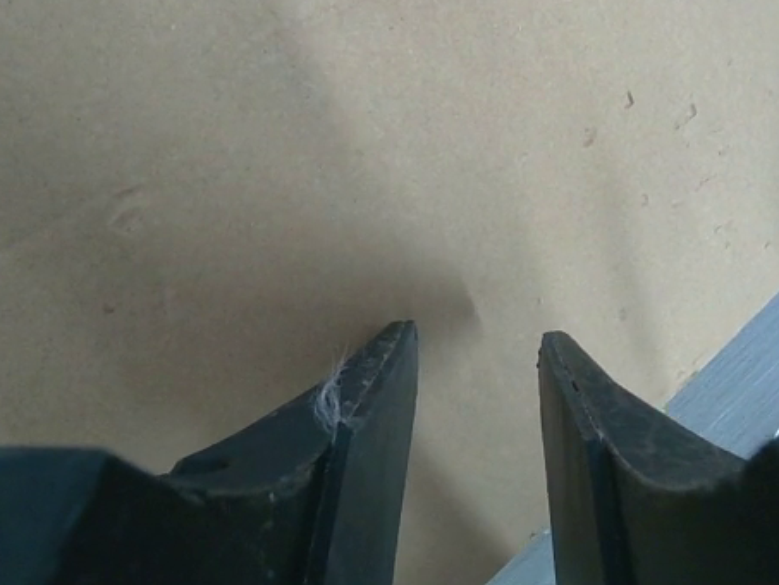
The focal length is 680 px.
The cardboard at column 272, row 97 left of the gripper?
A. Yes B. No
A. Yes
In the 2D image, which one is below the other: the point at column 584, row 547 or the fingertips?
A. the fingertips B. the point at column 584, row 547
B. the point at column 584, row 547
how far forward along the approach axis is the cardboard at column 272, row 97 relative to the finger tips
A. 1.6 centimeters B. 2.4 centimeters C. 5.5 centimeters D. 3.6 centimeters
D. 3.6 centimeters
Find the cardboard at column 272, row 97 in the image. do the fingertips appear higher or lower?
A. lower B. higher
A. lower
